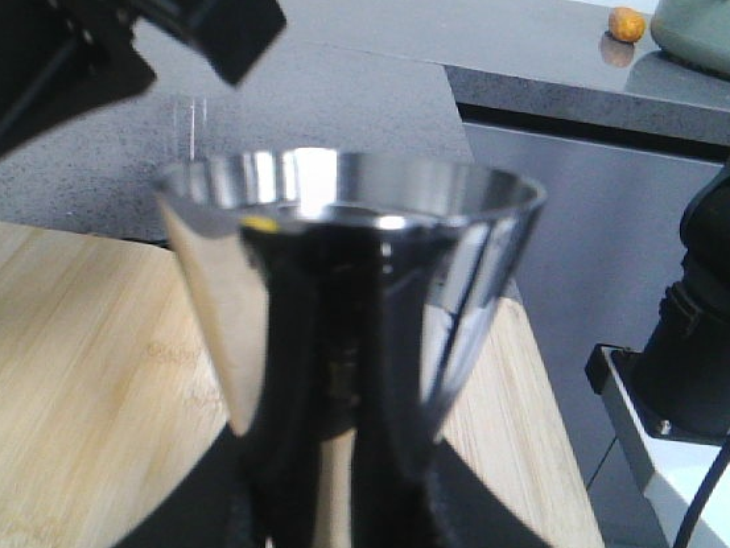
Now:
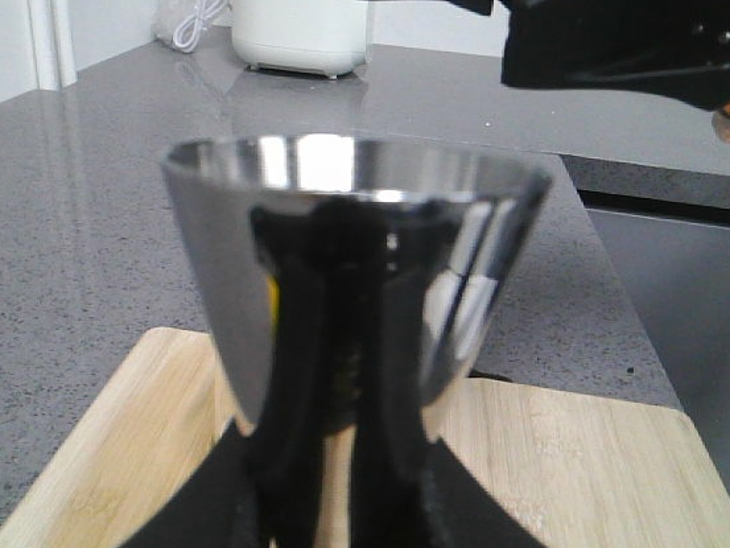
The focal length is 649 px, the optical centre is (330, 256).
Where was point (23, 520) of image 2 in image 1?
out of view
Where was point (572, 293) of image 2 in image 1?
hidden
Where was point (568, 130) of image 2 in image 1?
[455, 41]
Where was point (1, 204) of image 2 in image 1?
out of view
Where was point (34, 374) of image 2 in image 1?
out of view
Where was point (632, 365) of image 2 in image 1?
hidden
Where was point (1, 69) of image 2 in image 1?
out of view
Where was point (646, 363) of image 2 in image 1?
hidden
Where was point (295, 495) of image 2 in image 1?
on the gripper
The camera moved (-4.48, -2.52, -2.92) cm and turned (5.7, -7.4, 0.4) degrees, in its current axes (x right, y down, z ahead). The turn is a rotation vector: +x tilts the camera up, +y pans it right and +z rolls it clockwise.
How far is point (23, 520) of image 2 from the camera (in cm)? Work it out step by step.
Match in image 1: out of view, so can't triangulate
Depth by eye ≈ 23.8 cm
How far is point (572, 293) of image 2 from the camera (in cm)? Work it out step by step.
Match in image 1: hidden, so can't triangulate
Depth by eye ≈ 46.2 cm
